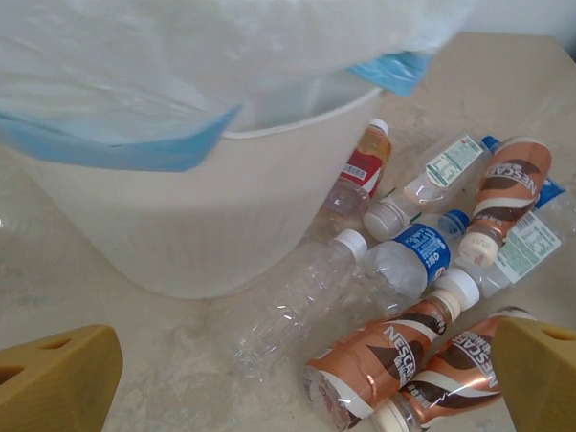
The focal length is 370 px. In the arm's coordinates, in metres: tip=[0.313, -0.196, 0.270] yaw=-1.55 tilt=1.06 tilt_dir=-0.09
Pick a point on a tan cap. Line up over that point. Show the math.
Tan cap: pixel (478, 249)
Going straight down, the gripper lands at: (239, 415)
Offset right in the picture ≈ 0.200 m
Offset up in the picture ≈ 0.131 m
Picture right, in the arm's axes = (cos(yaw), sin(yaw)) = (cos(-1.55), sin(-1.55)) = (0.021, -1.000)
Picture up, in the arm's axes = (-sin(yaw), cos(yaw)) = (1.000, 0.021)
Move = offset right · picture right + offset up · picture up = 0.200 · (0.021, -1.000) + 0.131 · (1.000, 0.021) = (0.135, -0.197) m
Target = tip + move = (0.313, -0.196) + (0.135, -0.197) = (0.448, -0.393) m
Distance to move = √(0.135² + (-0.197)²) = 0.239 m
Lined up to begin with (within 0.02 m)? 0.239 ≥ 0.02, so no
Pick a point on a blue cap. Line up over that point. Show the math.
Blue cap: pixel (457, 216)
Going straight down, the gripper lands at: (239, 415)
Offset right in the picture ≈ 0.212 m
Offset up in the picture ≈ 0.189 m
Picture right, in the arm's axes = (cos(yaw), sin(yaw)) = (cos(-1.55), sin(-1.55)) = (0.021, -1.000)
Picture up, in the arm's axes = (-sin(yaw), cos(yaw)) = (1.000, 0.021)
Move = offset right · picture right + offset up · picture up = 0.212 · (0.021, -1.000) + 0.189 · (1.000, 0.021) = (0.193, -0.208) m
Target = tip + move = (0.313, -0.196) + (0.193, -0.208) = (0.506, -0.404) m
Distance to move = √(0.193² + (-0.208)²) = 0.284 m
Lined up to begin with (within 0.02 m)? 0.284 ≥ 0.02, so no
